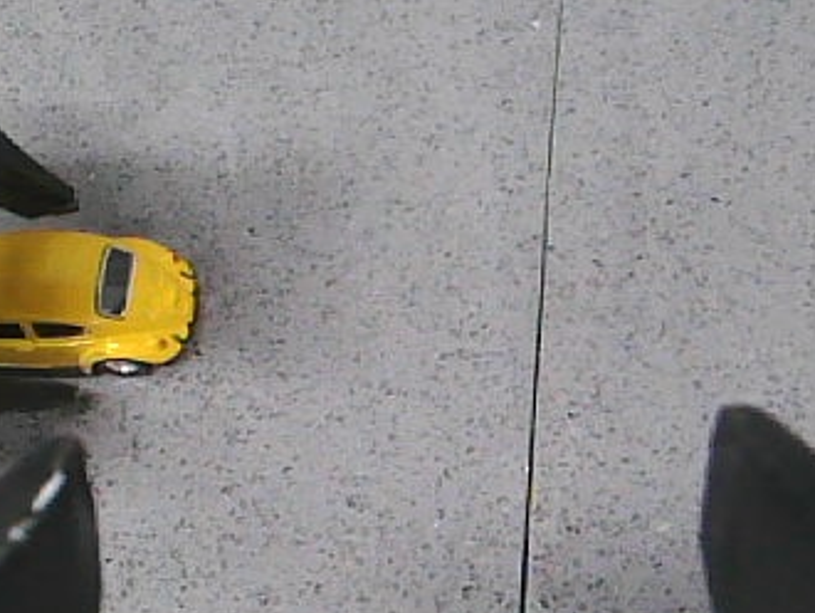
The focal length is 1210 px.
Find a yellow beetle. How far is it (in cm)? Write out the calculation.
Location: (53, 302)
Opposite edges: (39, 372), (44, 231)
Size in pixels = sqrt((44 - 39)**2 + (372 - 231)**2) = 141 px
Real size ~ 4.8 cm
Depth = focal length * real size / size in pixels = 1210 * 4.8 / 141 = 41.2 cm
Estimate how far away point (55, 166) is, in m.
0.477
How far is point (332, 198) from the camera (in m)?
0.456
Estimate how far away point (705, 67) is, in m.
0.471
